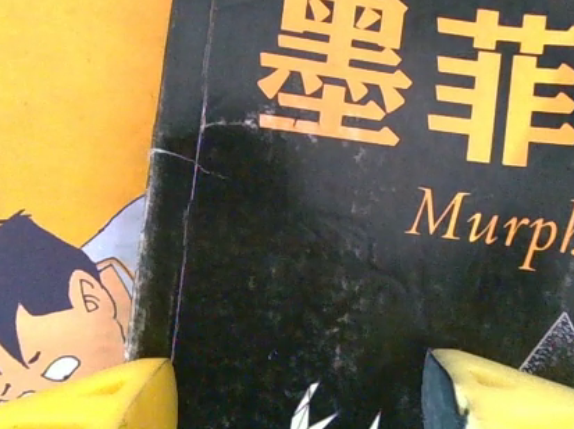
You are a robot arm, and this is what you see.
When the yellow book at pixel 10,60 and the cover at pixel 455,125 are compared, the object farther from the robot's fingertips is the yellow book.
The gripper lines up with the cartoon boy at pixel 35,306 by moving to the left.
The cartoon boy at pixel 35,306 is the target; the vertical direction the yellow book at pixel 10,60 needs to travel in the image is down.
